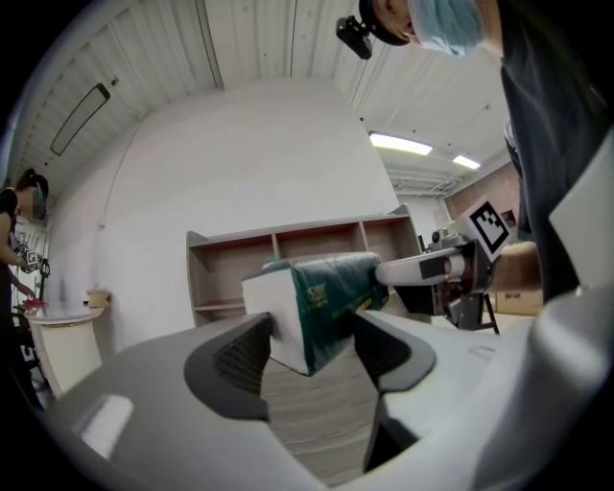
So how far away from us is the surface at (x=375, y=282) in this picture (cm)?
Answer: 13.9
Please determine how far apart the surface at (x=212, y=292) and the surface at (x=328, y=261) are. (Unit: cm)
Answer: 60.3
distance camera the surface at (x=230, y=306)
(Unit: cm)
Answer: 39.9
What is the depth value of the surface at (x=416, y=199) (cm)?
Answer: 335.7
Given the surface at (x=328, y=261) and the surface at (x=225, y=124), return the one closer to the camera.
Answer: surface at (x=328, y=261)
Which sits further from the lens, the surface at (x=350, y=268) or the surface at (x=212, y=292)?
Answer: surface at (x=212, y=292)
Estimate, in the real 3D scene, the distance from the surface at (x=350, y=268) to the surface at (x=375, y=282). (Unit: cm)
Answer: 4.2
